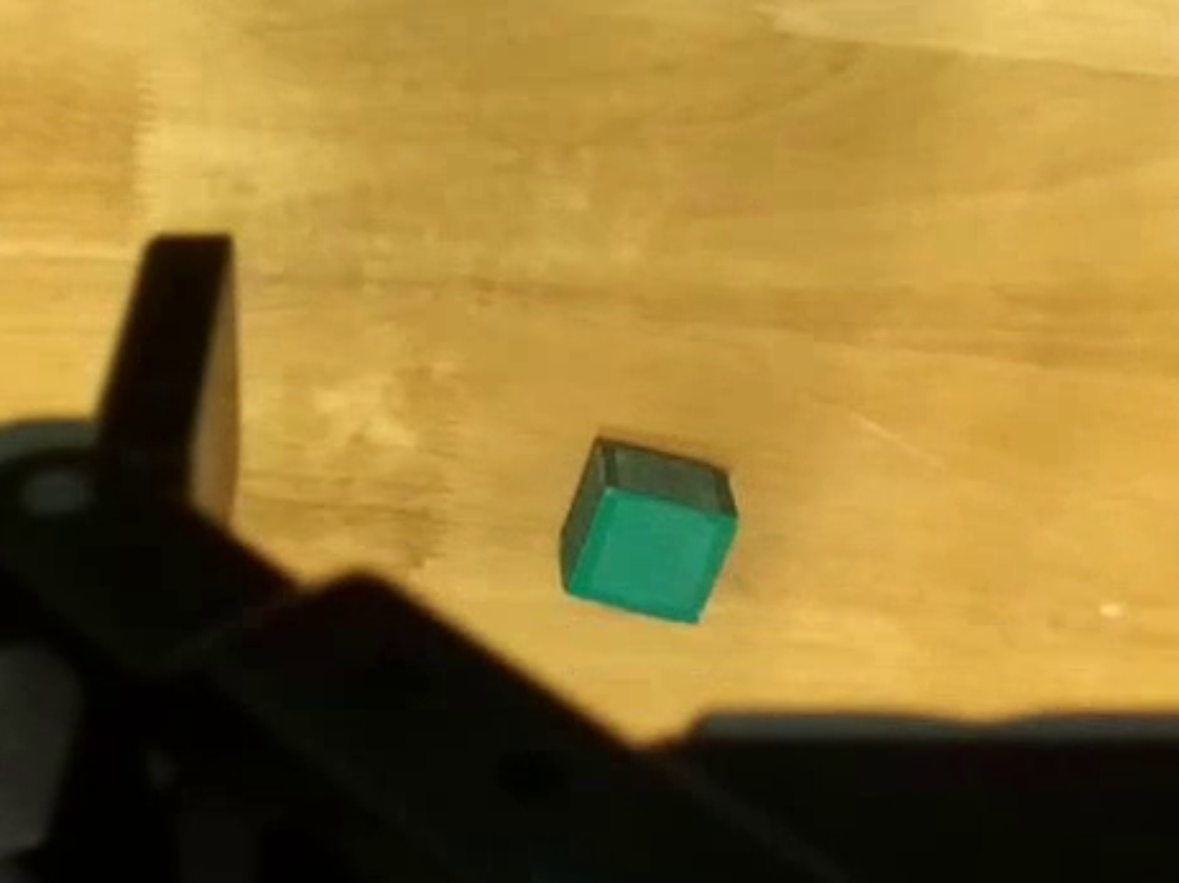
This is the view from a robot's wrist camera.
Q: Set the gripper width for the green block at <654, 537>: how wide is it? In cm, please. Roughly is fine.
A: 4 centimeters
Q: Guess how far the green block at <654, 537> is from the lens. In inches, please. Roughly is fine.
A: 18 inches
